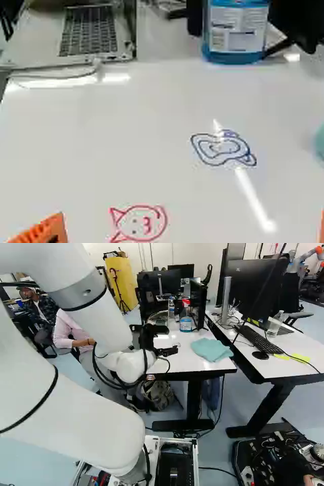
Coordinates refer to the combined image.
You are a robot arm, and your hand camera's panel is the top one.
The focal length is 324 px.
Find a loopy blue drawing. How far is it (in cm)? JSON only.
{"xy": [220, 149], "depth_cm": 38.2}
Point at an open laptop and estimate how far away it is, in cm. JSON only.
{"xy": [88, 31], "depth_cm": 63.1}
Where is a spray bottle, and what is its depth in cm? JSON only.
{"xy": [235, 17], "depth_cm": 50.9}
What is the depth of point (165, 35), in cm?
66.2
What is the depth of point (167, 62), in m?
0.567
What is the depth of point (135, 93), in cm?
47.9
